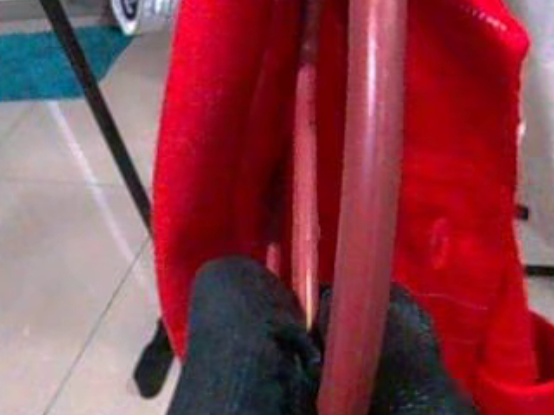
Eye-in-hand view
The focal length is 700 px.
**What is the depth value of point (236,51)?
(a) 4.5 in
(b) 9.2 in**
a

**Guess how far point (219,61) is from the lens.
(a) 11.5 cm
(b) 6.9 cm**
a

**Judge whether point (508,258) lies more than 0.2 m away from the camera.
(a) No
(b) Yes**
a

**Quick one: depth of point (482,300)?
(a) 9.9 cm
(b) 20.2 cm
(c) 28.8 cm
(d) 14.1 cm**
d

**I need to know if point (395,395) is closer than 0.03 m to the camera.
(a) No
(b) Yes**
a

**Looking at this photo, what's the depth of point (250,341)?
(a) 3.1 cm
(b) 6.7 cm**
b

